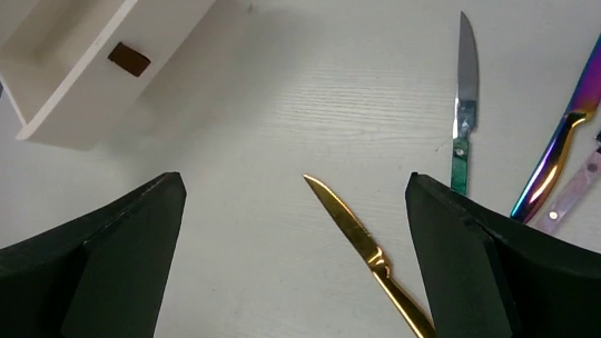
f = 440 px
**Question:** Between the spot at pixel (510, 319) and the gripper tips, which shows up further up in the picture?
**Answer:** The gripper tips

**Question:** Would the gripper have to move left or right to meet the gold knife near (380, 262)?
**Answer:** Right

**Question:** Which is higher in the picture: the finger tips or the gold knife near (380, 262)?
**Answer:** The finger tips

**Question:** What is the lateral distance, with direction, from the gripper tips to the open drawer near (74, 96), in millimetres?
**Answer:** Left by 209 mm

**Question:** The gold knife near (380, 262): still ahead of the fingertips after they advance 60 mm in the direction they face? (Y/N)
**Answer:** Y

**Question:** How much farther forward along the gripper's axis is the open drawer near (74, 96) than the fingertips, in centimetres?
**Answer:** 20.7 cm

